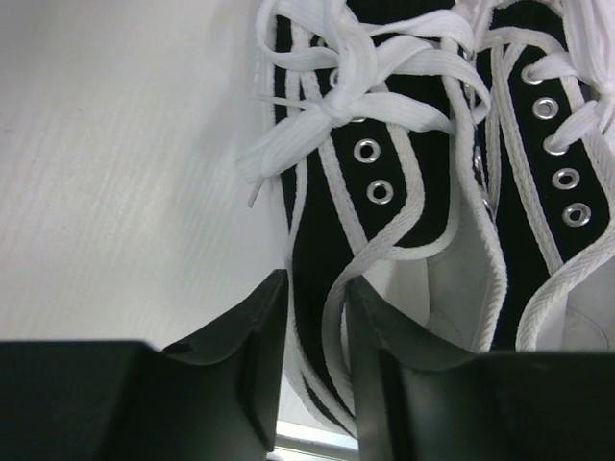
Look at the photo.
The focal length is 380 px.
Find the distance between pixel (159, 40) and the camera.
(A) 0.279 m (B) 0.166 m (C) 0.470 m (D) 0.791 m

(B) 0.166 m

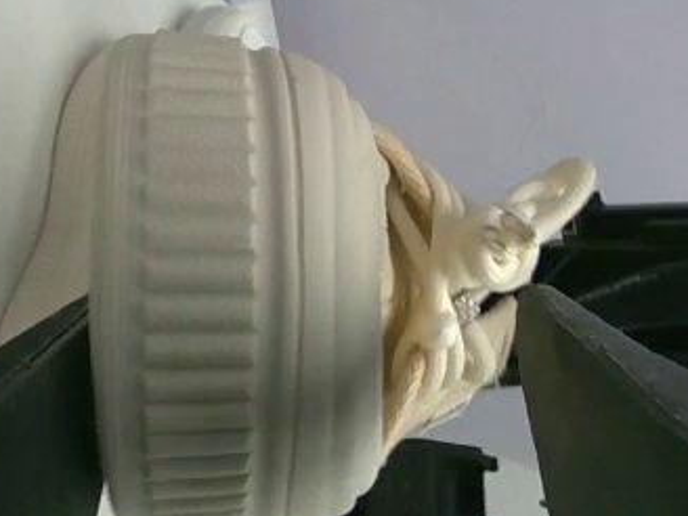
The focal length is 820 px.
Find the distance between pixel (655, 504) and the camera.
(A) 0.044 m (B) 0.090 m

(B) 0.090 m

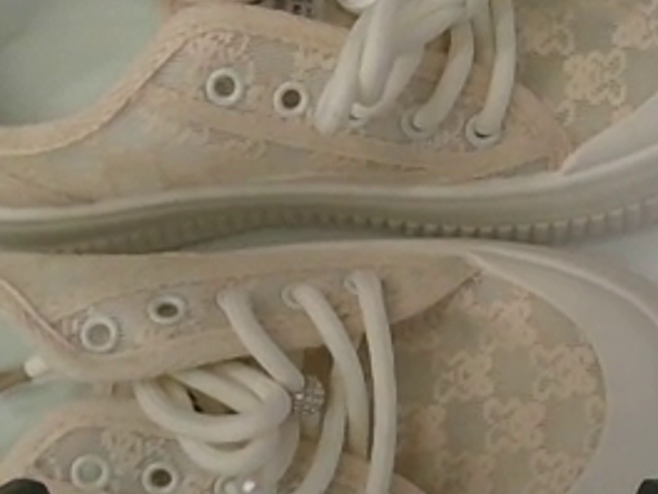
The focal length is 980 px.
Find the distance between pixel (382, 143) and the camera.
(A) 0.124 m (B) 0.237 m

(B) 0.237 m

